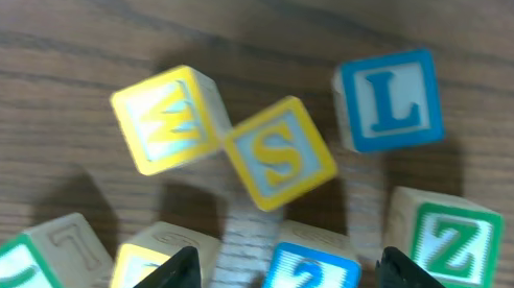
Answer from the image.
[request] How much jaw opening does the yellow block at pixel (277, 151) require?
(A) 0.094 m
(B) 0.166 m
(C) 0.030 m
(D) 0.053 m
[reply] (C)
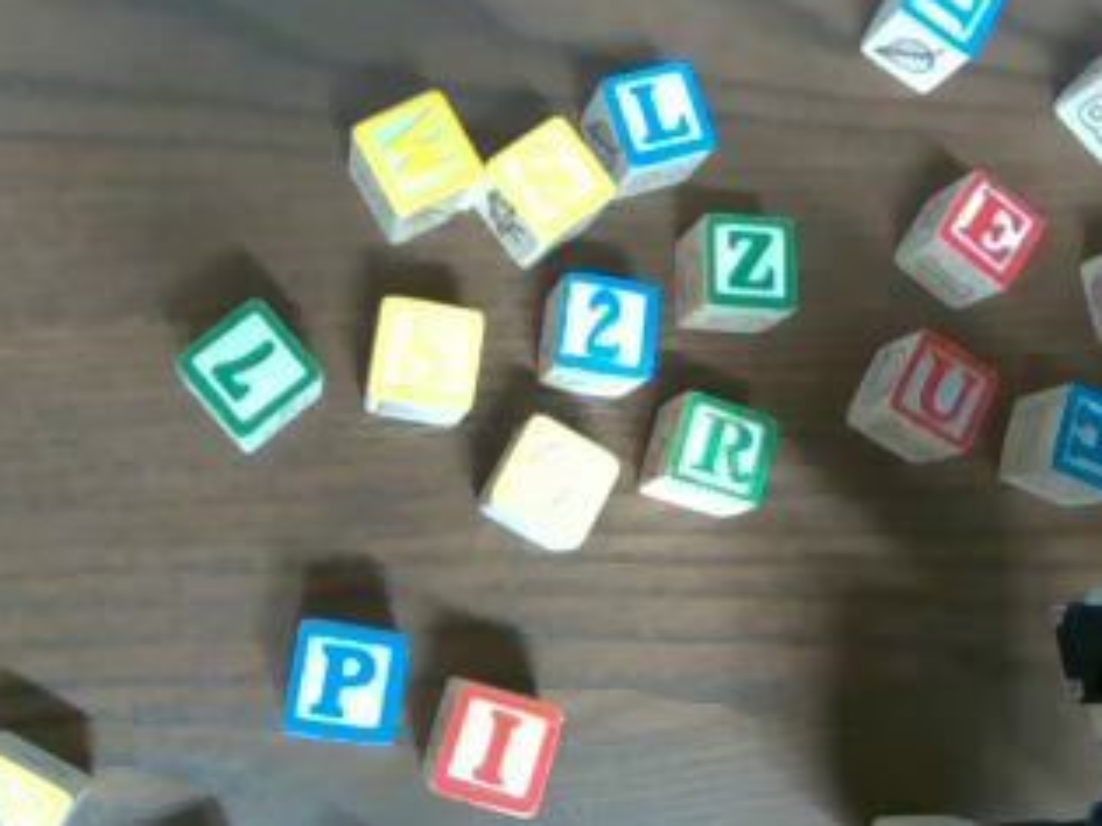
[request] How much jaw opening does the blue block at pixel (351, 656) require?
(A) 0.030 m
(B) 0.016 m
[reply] (A)
